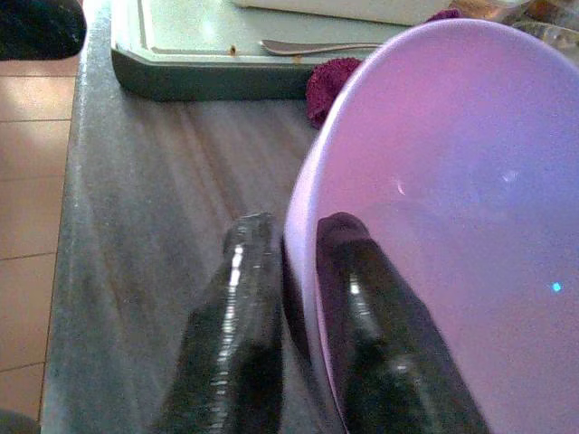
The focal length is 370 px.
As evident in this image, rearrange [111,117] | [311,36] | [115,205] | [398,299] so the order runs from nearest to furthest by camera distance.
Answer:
1. [398,299]
2. [115,205]
3. [111,117]
4. [311,36]

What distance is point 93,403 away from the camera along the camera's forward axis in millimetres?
112

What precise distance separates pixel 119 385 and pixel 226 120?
147 mm

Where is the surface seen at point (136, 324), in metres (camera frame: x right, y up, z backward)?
(-0.054, -0.040, -0.129)

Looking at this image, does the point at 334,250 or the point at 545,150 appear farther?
the point at 545,150

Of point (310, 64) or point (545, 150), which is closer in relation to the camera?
point (545, 150)

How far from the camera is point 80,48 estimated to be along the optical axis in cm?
9.5

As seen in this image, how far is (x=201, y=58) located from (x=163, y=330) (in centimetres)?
15.5

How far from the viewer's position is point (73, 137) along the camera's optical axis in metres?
0.189

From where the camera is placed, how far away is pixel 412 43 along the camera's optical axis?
0.299 feet

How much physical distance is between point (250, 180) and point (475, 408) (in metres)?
0.145

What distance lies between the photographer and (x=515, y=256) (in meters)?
0.148

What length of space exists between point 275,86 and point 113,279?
0.481 feet

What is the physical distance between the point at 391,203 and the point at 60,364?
0.127 m

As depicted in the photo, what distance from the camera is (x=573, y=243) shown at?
140 millimetres

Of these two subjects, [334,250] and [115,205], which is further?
[115,205]

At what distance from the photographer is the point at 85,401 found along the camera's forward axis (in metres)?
0.112

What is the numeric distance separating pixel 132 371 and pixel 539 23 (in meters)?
0.427

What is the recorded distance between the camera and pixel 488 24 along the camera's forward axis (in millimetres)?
97

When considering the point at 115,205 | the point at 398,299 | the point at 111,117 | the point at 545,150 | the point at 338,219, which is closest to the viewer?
the point at 398,299

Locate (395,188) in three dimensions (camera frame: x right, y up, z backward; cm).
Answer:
(4.1, 0.9, -14.1)

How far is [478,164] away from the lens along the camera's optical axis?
14.2 cm

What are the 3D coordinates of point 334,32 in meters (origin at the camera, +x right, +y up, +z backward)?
(0.032, 0.128, -0.260)
